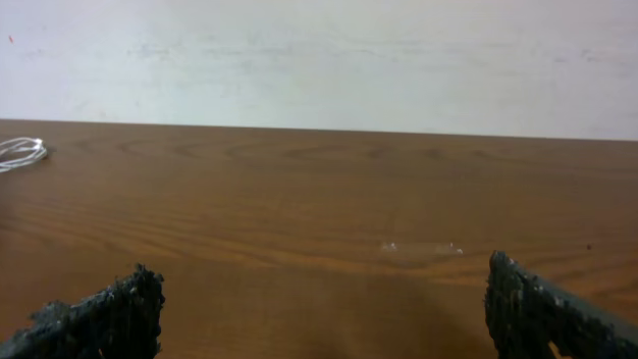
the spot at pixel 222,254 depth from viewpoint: 354mm.
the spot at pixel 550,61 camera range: 523mm.
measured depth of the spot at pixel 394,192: 445mm.
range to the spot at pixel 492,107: 569mm.
